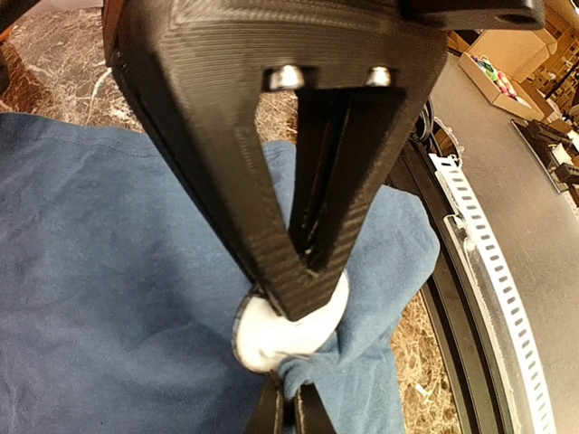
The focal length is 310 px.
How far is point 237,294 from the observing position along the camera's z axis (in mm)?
155

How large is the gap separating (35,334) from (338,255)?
14.5 centimetres

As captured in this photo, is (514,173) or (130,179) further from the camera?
(514,173)

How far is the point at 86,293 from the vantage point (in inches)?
5.19

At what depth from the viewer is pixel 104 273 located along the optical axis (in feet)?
0.465

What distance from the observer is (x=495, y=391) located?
0.569 feet

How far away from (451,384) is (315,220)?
0.588 ft

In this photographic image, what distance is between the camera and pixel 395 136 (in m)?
0.065

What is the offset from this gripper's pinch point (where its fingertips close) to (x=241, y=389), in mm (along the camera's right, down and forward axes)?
(-21, 24, 34)

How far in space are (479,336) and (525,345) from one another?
0.068m

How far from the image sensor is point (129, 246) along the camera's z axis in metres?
0.155

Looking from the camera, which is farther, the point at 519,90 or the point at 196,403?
the point at 519,90

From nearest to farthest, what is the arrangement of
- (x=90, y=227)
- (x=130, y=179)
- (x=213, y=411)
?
(x=213, y=411), (x=90, y=227), (x=130, y=179)

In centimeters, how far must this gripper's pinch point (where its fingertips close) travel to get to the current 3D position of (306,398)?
2.2

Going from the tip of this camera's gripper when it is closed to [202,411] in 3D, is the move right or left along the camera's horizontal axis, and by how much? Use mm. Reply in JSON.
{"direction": "left", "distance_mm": 38}

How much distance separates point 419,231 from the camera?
18.8 cm

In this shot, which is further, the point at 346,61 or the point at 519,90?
the point at 519,90

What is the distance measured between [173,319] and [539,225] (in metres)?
0.419

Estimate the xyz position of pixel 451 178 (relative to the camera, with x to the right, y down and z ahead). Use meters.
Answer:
(0.172, -0.040, 0.279)

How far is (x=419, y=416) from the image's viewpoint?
0.500ft

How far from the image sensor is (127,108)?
8.24 inches

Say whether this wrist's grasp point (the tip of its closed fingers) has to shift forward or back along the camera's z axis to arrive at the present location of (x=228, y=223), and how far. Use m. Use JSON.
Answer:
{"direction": "back", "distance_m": 0.037}

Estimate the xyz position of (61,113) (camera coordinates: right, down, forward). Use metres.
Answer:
(-0.170, -0.081, 0.189)

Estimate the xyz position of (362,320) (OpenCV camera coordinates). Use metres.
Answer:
(0.039, 0.049, 0.140)

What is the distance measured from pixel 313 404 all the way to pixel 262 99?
0.794 feet

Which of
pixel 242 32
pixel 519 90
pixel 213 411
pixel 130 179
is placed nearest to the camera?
pixel 242 32

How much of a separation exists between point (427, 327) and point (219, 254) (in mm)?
145
